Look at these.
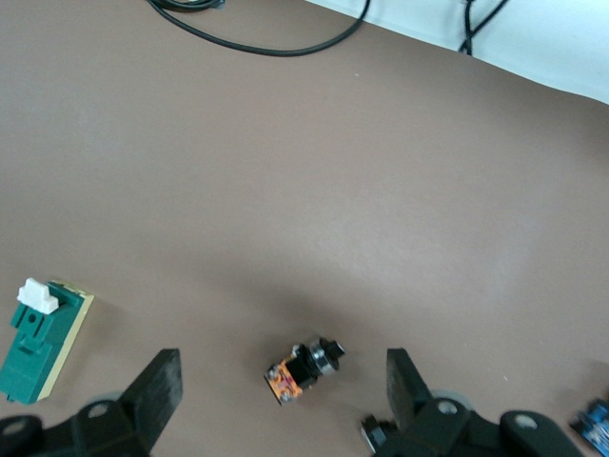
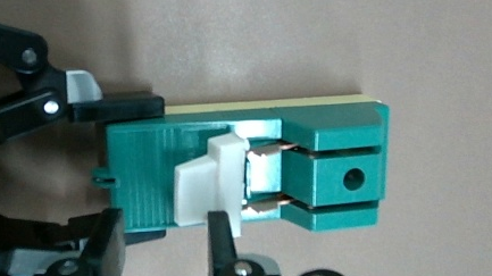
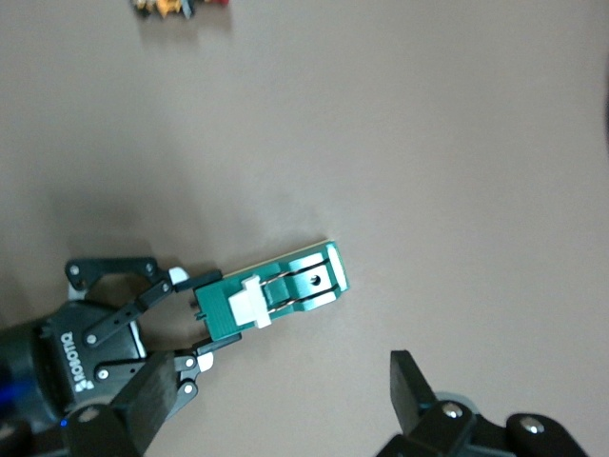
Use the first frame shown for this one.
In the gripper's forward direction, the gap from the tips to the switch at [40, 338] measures 7.6 inches.
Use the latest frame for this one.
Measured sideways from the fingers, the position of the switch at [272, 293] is 0.6 inches left.
